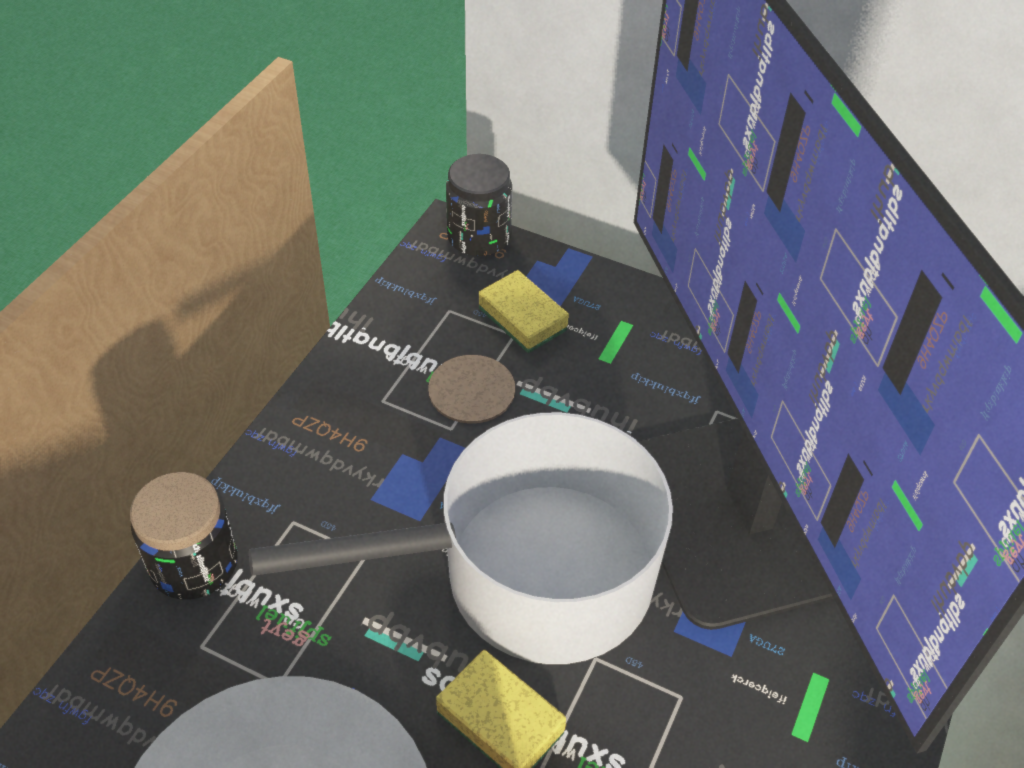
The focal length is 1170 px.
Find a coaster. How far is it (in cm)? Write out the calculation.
Pixel: (471, 389)
Endpoints: (429, 389), (514, 389)
Size in the image = 514 - 429 = 85 px
Actual size ≈ 9.1 cm
Distance = focal length × actual size / size in the image = 1170 × 9.1 / 85 = 125.3 cm
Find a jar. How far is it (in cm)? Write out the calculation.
Pixel: (479, 204)
Endpoints: (479, 154), (479, 255)
Size in the image = 255 - 154 = 101 px
Actual size ≈ 11.6 cm
Distance = focal length × actual size / size in the image = 1170 × 11.6 / 101 = 134.4 cm
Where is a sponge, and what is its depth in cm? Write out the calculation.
Pixel: (523, 311)
Endpoints: (494, 284), (553, 338)
Size in the image = √((553 - 494)² + (338 - 284)²) = 80 px
Actual size ≈ 9.4 cm
Distance = focal length × actual size / size in the image = 1170 × 9.4 / 80 = 137.5 cm
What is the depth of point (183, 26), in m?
3.218
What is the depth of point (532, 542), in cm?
112.3
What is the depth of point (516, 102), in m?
1.423
